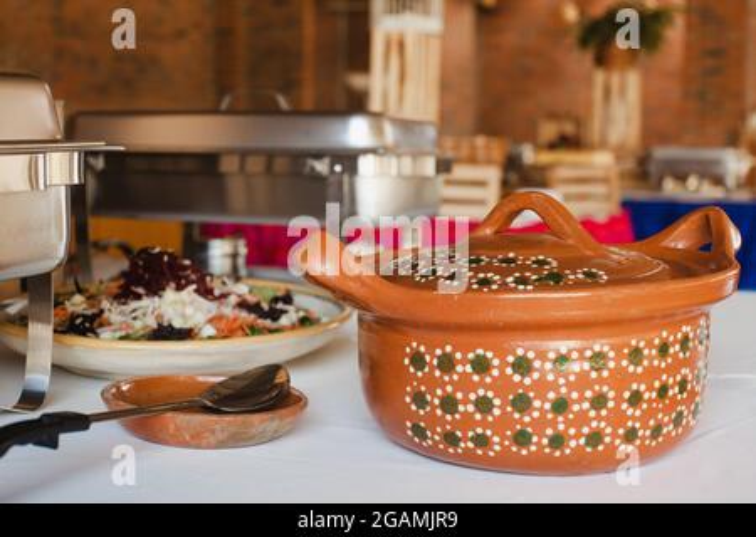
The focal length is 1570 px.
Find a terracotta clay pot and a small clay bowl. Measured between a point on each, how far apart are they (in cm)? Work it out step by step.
Terracotta clay pot: at (540, 341), depth ≈ 127.1 cm
Small clay bowl: at (199, 418), depth ≈ 134.0 cm
Gap across the image ≈ 29.2 cm
Depth gap = 134.0 - 127.1 = 6.9 cm
Total distance = √(gap across the image² + depth gap²) = √(29.2² + 6.9²) = 30.0 cm
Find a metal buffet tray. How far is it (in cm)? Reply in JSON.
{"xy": [262, 166], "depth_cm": 215.1}
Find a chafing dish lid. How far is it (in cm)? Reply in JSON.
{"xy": [256, 133], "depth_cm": 215.1}
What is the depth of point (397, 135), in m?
2.209
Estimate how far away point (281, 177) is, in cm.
214.3
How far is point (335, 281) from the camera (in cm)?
128.0
